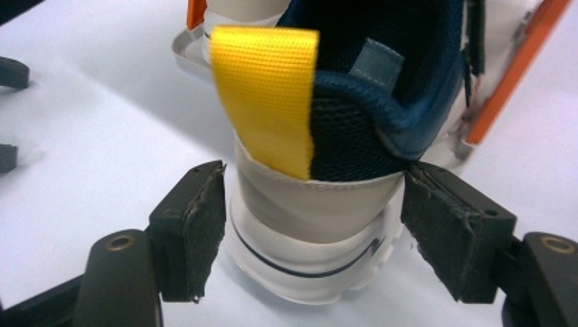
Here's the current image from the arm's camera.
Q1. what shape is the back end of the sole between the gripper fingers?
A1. it's rounded, like a smooth curve.

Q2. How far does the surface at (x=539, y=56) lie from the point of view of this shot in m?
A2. 0.205 metres from the camera.

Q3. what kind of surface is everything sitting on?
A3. it's all on a plain, pale white surface.

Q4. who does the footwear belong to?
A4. i can't tell who owns it from the photo.

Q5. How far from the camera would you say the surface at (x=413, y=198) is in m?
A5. Looks like 0.090 metres.

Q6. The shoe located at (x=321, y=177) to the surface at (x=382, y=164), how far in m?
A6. Close to 0.017 metres.

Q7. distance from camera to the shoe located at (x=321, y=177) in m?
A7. Around 0.077 metres.

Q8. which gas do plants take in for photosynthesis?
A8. carbon dioxide

